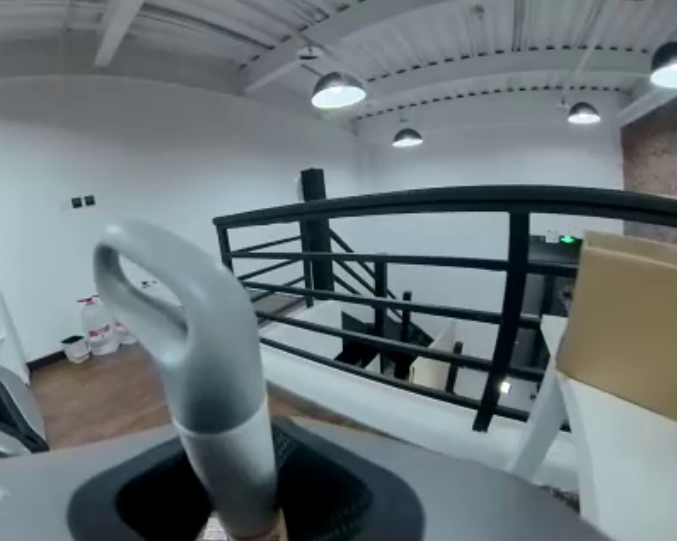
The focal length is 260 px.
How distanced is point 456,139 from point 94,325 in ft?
22.062

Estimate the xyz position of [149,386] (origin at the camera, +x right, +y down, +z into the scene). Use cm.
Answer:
(-120.4, 78.0, 128.1)

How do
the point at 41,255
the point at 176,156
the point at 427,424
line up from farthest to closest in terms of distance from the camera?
the point at 176,156, the point at 41,255, the point at 427,424

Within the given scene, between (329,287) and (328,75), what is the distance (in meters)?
1.982

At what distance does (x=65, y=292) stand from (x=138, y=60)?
8.346 ft

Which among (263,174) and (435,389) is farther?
(263,174)

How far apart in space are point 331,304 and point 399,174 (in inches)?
179.92

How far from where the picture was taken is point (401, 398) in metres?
1.144

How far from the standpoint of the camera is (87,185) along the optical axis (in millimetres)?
1545

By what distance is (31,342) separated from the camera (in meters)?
1.124

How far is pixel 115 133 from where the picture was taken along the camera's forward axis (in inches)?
66.95

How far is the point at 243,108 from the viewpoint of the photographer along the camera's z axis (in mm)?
3060

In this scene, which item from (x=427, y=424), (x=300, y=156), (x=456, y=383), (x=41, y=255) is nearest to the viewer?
(x=427, y=424)

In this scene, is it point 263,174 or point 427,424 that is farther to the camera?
point 263,174

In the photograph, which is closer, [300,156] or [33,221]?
[33,221]

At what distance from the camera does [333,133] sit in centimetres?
511.5

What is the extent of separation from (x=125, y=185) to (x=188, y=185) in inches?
28.51

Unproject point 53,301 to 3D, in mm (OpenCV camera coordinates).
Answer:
(-2394, 230, 1322)

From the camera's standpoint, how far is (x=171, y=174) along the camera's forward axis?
228.4 cm

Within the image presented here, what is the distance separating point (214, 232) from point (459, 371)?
548.0 cm

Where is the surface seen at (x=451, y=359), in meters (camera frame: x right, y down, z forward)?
(0.441, 0.324, 0.976)

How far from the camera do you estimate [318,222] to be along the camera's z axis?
92.01 inches

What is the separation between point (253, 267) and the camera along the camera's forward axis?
3421mm
